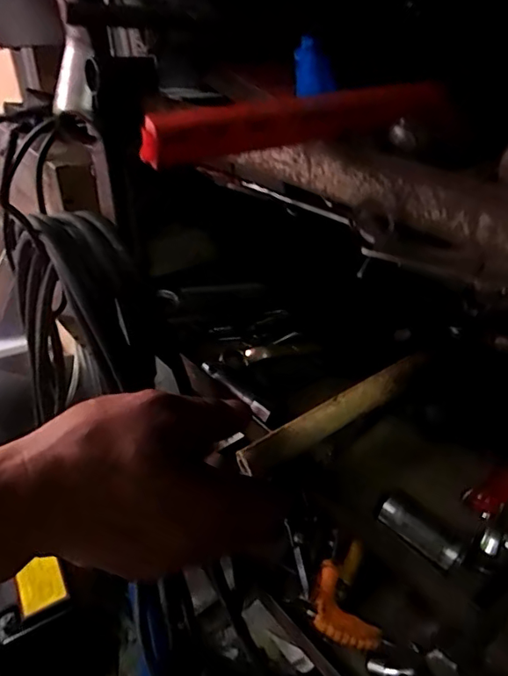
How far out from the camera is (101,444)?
243mm

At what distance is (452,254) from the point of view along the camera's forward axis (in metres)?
0.204

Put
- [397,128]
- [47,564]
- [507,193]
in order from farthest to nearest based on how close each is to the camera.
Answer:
[47,564], [397,128], [507,193]

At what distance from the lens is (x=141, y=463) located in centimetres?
24.9

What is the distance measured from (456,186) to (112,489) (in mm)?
194

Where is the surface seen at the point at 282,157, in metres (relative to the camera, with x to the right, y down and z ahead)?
(0.014, -0.088, 0.256)

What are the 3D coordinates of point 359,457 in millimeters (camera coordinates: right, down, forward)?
(73, 82, 360)

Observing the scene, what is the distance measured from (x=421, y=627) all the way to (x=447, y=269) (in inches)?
14.72

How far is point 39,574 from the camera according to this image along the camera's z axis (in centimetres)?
60.9

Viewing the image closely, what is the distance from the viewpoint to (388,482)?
0.337 metres

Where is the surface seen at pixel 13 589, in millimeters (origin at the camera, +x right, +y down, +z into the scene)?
(-274, 287, 596)

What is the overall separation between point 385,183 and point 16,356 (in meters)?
0.909

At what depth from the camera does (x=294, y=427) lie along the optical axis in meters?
0.331

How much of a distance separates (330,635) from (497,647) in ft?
0.682

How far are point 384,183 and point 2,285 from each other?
1056mm

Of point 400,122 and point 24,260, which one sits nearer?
point 400,122

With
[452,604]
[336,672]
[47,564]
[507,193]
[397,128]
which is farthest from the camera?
[47,564]

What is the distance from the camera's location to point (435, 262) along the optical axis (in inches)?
8.15

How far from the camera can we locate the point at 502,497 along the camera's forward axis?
0.320 metres

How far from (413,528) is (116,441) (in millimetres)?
169

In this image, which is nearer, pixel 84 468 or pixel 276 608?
pixel 84 468

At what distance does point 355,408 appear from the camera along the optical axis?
34.9 centimetres
